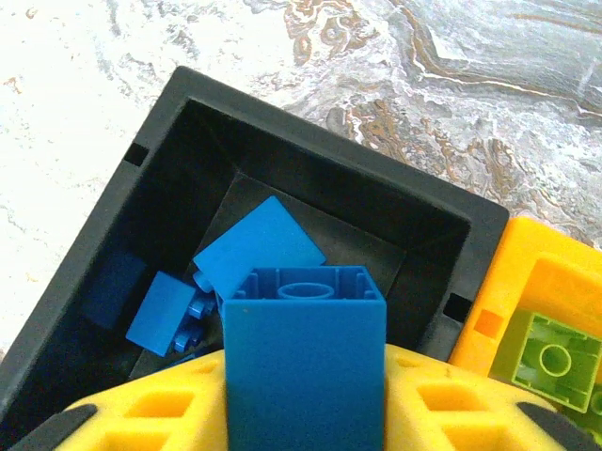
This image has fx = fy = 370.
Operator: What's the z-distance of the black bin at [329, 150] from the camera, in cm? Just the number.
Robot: 12
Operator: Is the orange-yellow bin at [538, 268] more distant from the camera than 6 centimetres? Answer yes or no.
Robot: Yes
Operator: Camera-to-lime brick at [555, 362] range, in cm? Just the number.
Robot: 16
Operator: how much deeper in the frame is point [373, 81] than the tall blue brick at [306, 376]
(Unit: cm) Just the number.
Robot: 14
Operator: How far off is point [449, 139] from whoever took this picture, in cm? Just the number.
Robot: 20
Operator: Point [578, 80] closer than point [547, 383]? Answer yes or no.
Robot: No
